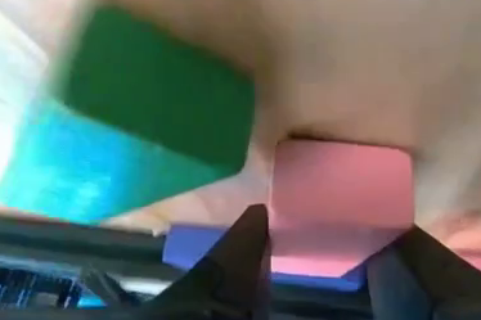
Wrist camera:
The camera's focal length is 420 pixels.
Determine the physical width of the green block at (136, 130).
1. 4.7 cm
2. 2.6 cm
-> 2
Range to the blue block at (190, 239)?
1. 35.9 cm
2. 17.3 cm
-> 2
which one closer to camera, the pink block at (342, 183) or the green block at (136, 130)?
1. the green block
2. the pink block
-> 1
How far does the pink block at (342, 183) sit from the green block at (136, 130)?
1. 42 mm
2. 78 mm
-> 1
